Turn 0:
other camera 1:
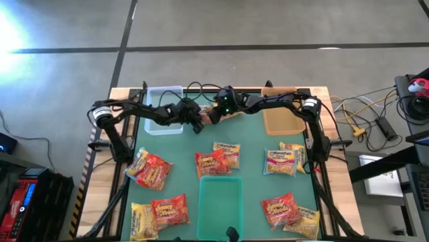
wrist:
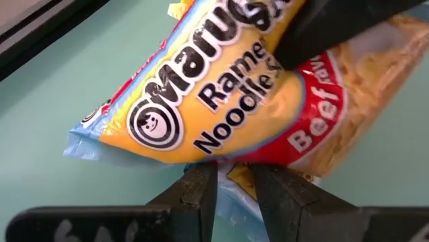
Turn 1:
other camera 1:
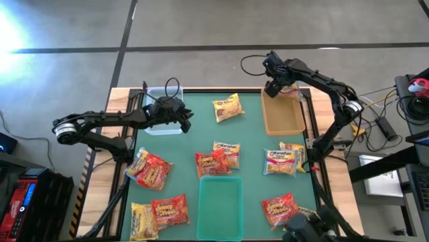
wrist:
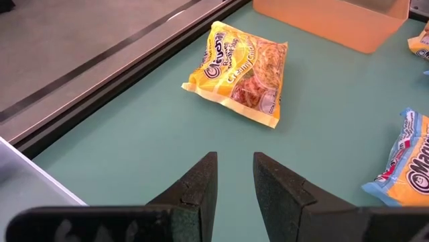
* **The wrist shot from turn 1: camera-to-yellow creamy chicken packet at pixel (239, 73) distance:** 260 mm.
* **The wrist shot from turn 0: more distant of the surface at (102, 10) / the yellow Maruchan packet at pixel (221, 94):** The surface at (102, 10).
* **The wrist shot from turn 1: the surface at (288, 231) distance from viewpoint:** 66 mm.
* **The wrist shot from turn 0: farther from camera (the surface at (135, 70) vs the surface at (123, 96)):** The surface at (135, 70).
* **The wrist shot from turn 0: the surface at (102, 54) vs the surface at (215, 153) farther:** The surface at (102, 54).
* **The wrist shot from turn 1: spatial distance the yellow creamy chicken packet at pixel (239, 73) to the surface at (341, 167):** 157 mm.
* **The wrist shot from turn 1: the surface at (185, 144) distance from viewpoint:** 241 mm.
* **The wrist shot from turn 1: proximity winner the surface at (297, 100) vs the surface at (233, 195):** The surface at (233, 195).
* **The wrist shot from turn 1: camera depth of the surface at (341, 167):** 240 mm.
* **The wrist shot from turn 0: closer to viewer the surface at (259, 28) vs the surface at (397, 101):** The surface at (259, 28).
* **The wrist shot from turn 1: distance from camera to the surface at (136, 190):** 208 mm.
